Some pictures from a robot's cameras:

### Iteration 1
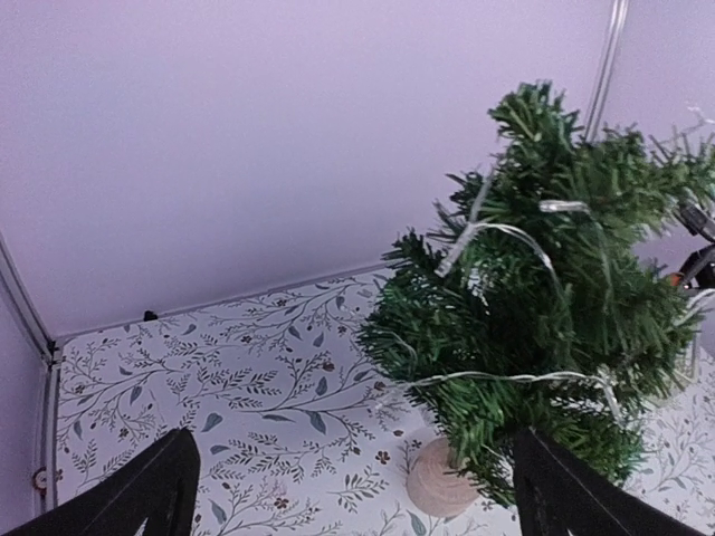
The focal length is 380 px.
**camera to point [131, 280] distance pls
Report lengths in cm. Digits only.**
51.5

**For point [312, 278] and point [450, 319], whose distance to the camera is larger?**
point [312, 278]

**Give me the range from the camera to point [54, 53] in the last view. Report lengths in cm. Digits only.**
29.9


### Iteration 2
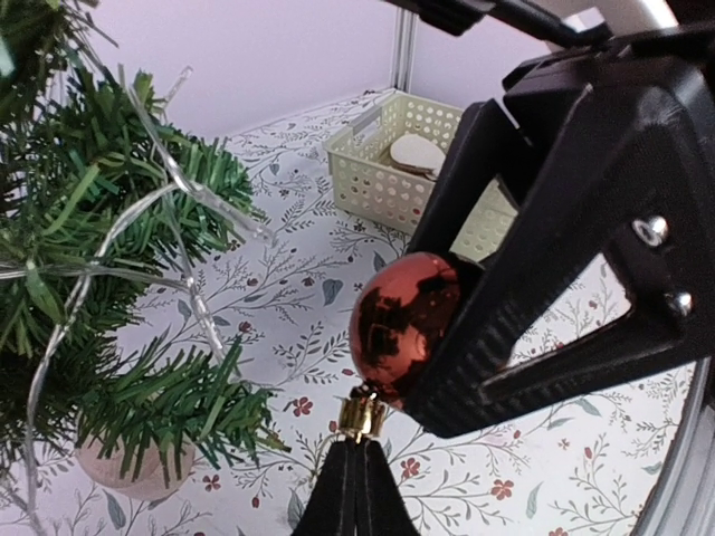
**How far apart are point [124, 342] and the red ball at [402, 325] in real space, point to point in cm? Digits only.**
32.2

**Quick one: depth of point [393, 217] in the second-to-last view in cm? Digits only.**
68.0

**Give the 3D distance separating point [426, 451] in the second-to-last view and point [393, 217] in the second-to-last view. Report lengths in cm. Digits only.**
42.3

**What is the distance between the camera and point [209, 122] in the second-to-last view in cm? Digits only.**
44.7

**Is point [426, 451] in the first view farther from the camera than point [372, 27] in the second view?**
No

